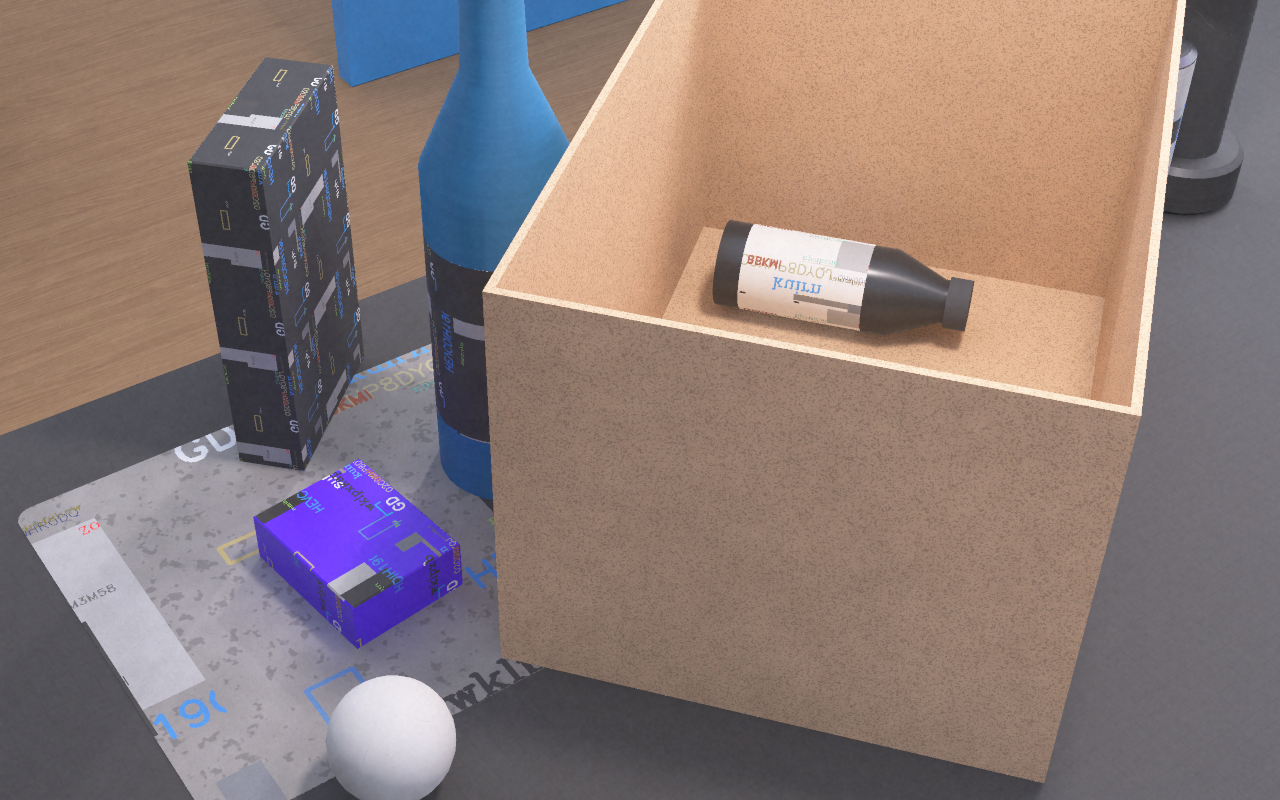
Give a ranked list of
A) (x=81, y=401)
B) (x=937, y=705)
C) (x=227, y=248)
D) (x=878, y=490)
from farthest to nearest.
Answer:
(x=81, y=401), (x=227, y=248), (x=937, y=705), (x=878, y=490)

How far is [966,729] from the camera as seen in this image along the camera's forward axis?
79.4 centimetres

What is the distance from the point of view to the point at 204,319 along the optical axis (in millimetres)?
2080

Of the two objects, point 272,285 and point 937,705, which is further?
point 272,285

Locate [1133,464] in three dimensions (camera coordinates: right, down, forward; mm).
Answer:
(270, 35, 967)

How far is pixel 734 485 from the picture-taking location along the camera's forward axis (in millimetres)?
739

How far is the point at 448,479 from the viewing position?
0.948m

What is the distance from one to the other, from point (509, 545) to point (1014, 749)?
244mm

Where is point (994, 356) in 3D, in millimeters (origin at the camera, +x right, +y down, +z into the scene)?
(207, -25, 1032)

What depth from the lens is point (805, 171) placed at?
108.0 cm

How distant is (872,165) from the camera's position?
3.492ft

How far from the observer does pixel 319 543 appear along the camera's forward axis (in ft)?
2.850

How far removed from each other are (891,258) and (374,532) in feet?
1.126

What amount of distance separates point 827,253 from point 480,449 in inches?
9.62

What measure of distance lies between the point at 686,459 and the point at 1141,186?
1.048 ft

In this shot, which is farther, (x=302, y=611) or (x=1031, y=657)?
(x=302, y=611)

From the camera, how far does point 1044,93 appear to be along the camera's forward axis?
100.3 centimetres

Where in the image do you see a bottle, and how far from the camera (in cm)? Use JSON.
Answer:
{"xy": [834, 281], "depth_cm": 101.6}
